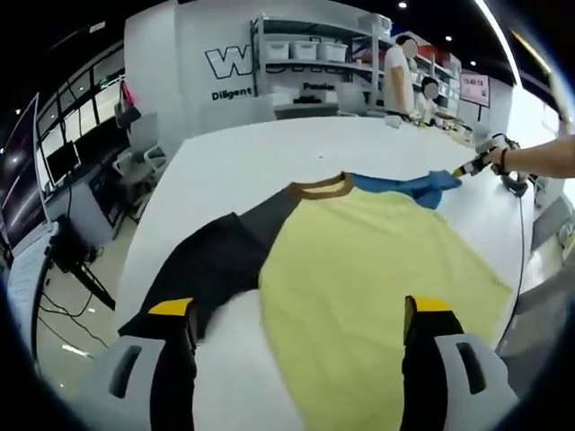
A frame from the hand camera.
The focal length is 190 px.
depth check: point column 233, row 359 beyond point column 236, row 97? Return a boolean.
false

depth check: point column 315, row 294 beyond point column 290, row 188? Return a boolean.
false

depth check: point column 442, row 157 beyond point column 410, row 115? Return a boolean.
false

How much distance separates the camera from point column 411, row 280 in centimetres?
20.5

